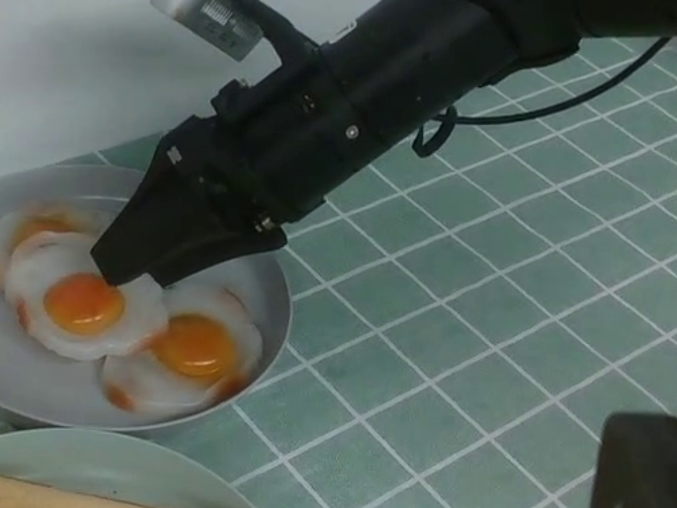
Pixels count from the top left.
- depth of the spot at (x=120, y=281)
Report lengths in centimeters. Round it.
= 55
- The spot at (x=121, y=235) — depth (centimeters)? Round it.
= 55
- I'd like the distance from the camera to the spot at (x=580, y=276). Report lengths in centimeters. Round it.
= 73
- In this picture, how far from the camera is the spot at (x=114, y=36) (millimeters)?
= 646
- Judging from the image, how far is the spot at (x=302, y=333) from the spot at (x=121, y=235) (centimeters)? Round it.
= 13
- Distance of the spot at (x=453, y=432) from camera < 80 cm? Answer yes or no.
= Yes.
